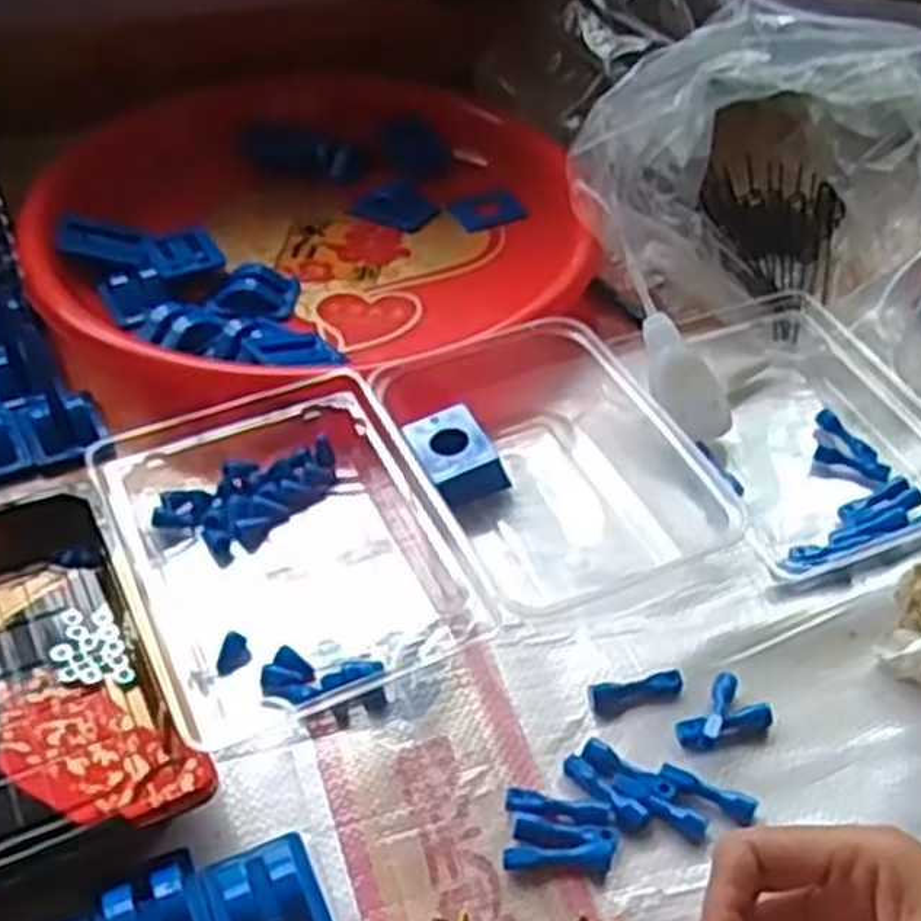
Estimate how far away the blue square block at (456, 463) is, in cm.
50.5
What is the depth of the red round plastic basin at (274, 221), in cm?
62.1
